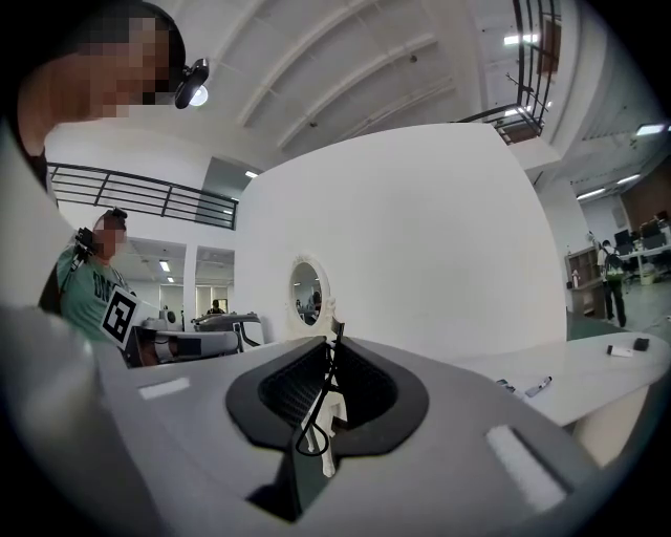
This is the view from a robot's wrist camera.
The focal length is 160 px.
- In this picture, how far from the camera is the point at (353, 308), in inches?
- ~42.8 inches
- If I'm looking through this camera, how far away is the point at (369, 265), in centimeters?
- ~104.1 centimeters
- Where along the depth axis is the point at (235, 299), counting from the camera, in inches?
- ~105.9 inches
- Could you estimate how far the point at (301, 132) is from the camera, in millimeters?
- ~4040 millimeters
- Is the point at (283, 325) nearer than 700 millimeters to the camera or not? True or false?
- false
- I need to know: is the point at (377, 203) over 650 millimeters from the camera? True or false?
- true
